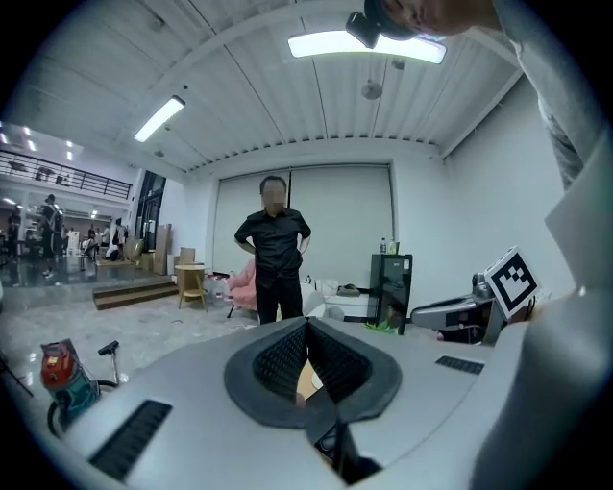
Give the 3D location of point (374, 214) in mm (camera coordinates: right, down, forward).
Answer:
(1089, -491, 2203)

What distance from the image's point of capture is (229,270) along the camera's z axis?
2.731 meters

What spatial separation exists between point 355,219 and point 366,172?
882 mm

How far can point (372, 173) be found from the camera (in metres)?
2.248

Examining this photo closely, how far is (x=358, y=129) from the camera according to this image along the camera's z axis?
185.2 centimetres

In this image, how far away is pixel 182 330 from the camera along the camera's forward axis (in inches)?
51.45

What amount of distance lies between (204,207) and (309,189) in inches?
90.54

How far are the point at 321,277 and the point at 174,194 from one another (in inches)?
170.84

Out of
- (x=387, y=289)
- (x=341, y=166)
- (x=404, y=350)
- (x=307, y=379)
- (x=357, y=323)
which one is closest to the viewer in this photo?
(x=404, y=350)

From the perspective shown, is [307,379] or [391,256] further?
[391,256]

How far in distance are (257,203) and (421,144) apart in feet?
10.421

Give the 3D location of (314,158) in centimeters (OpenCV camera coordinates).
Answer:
(14.0, -148.6, 227.7)

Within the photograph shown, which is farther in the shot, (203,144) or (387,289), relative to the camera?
(203,144)

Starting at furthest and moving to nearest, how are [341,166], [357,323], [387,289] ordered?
1. [341,166]
2. [357,323]
3. [387,289]

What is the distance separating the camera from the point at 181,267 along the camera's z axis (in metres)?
1.805

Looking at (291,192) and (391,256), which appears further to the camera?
(291,192)

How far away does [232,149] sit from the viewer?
2.356 m

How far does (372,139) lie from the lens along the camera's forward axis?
6.636 feet

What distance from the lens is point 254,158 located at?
2.460 metres

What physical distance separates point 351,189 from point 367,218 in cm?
56.0

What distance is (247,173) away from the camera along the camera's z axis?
2.773 m

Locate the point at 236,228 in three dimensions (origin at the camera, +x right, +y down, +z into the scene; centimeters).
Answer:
(-139.5, -34.1, 275.1)

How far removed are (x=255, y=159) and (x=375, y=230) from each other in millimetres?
2503
